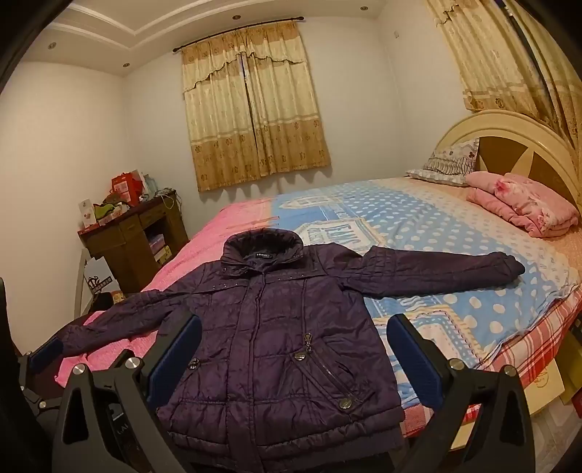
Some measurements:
What is the depth separation between the spot at pixel (x=235, y=230) and the spot at pixel (x=145, y=206), the farther of the two? Tell me briefly.
=> The spot at pixel (x=145, y=206) is 0.70 m farther back.
Can you estimate how far the spot at pixel (x=295, y=110) is from the spot at pixel (x=348, y=322)? Tell me briefly.
=> Looks like 2.13 m.
Which one is deeper in the image, the spot at pixel (x=348, y=322) or the spot at pixel (x=168, y=112)? Tell me briefly.
=> The spot at pixel (x=168, y=112) is the more distant one.
what is distance between the spot at pixel (x=168, y=112) and the spot at pixel (x=235, y=230)
Tell me briefly.
=> I'd say 2.02 m.
How far does the spot at pixel (x=295, y=110) lie from the point of view of this shot? Tell me briefly.
=> About 1.91 m.
